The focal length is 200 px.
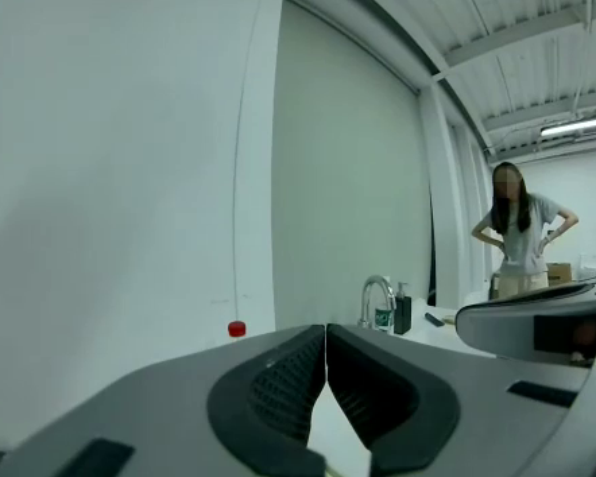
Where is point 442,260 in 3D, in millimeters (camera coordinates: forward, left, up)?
(1586, -1319, -221)

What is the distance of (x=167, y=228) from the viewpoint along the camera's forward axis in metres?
0.409

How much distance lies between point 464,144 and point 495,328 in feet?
10.430

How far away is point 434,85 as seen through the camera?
1.507 metres

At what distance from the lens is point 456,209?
1.497m

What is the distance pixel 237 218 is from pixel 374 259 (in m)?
0.866

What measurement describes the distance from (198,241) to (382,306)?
622mm

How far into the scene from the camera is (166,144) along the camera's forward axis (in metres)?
0.400

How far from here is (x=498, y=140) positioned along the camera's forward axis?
2.610 meters

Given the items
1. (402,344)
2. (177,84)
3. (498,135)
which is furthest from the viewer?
(498,135)

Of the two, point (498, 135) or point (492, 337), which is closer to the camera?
point (492, 337)

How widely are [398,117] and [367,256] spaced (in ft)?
3.917

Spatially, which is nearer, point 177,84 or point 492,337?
point 492,337

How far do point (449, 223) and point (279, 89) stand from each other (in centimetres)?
172.1

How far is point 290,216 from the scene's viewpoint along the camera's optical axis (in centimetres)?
81.3

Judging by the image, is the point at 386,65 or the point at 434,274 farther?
the point at 434,274

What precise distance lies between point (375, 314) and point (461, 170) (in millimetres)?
2669

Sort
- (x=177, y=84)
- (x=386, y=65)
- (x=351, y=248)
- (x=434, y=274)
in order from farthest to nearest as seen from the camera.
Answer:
(x=434, y=274) > (x=386, y=65) > (x=351, y=248) > (x=177, y=84)

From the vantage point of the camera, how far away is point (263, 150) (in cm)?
52.1

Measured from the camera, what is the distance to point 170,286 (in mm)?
411

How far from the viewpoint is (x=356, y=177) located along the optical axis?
1046mm

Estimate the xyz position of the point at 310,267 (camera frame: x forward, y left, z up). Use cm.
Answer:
(86.2, -5.3, -12.4)

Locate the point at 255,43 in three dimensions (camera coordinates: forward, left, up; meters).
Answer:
(0.496, 0.158, 0.619)
